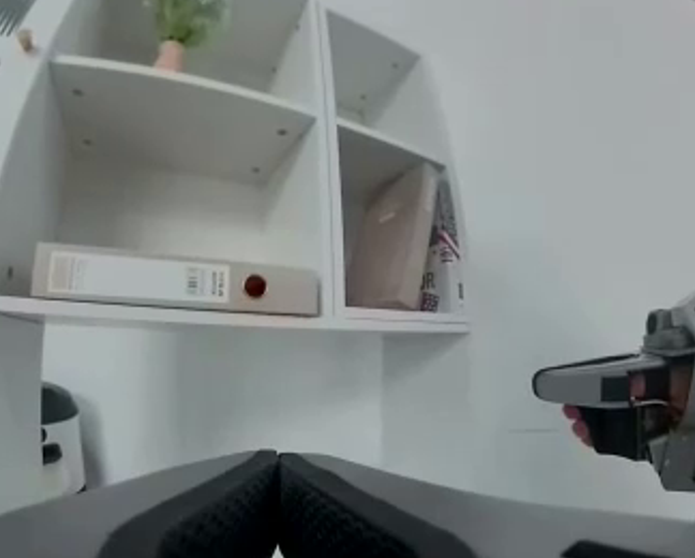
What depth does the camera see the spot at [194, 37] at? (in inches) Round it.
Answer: 17
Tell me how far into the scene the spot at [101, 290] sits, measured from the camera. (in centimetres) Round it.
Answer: 26
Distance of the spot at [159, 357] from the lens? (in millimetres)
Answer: 992
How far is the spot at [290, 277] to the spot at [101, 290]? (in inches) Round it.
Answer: 8
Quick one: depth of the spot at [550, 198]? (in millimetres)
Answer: 804
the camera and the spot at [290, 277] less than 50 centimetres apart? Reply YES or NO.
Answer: YES
